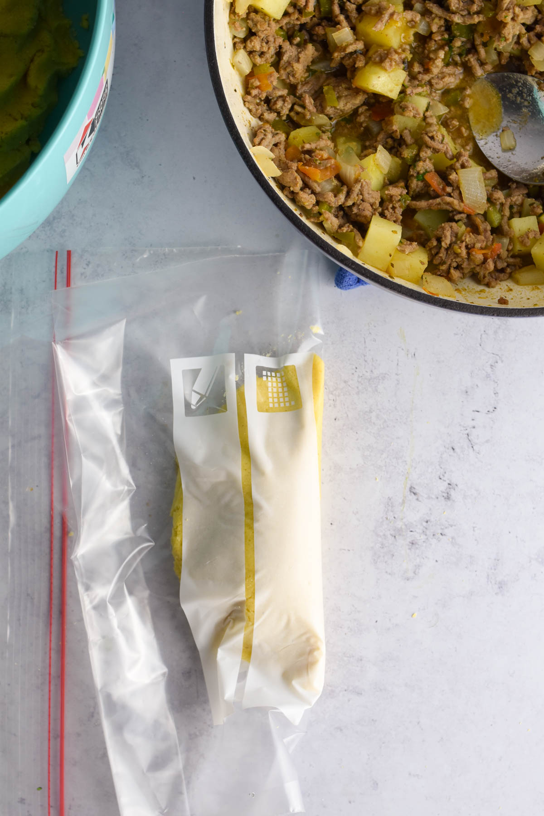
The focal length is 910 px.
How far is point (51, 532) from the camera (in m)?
0.498
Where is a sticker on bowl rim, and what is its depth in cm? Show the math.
Position in the image: (92, 115)
Edges: (68, 182), (113, 6)
Size in the image = √((113 − 68)² + (182 − 6)²) = 182 px
True size ≈ 8.1 cm
Distance = focal length × true size ÷ size in the image = 910 × 8.1 ÷ 182 = 40.5 cm
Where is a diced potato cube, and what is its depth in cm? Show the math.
Position in the image: (386, 33)
Edges: (355, 28), (413, 36)
Size in the image = √((413 − 355)² + (36 − 28)²) = 59 px
True size ≈ 2.8 cm
Distance = focal length × true size ÷ size in the image = 910 × 2.8 ÷ 59 = 43.2 cm
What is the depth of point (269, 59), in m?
0.448
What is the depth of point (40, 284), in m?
0.499
